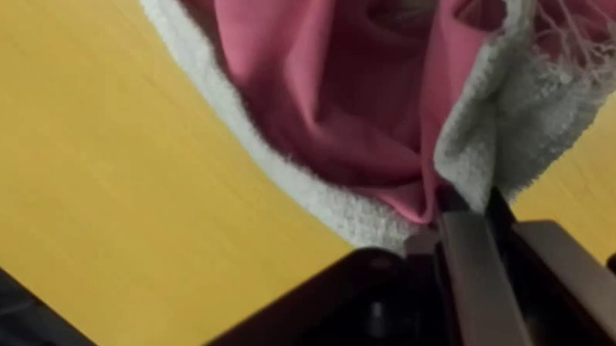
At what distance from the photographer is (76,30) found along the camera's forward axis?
40.5cm

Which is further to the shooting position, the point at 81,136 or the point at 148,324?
the point at 148,324

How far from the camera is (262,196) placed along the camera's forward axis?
42.5 cm

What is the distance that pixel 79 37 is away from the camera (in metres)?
0.407

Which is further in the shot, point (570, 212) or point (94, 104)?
point (94, 104)

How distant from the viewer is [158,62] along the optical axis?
39.1 centimetres

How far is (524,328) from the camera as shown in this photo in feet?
0.294

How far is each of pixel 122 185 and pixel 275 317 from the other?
0.403 meters

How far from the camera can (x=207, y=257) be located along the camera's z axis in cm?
49.0

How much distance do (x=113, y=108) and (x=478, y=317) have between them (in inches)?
15.27

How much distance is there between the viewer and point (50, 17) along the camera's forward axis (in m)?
0.407

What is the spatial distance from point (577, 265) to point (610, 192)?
9.37 inches

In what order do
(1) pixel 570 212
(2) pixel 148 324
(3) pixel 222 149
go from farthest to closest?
(2) pixel 148 324 → (3) pixel 222 149 → (1) pixel 570 212

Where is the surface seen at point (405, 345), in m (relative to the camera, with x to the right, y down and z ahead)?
(0.021, 0.037, 0.122)

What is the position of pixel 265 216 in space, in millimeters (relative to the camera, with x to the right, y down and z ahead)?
(-31, 33, 436)

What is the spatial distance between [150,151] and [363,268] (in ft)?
1.163

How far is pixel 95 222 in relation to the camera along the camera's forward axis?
0.518 m

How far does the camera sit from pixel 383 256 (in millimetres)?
117

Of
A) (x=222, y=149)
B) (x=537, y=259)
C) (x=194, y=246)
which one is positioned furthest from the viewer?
(x=194, y=246)

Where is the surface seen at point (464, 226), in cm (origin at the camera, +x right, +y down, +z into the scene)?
(3.7, 1.3, 13.3)

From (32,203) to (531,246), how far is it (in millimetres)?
507

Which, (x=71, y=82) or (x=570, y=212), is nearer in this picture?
(x=570, y=212)

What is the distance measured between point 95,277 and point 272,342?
1.684 feet
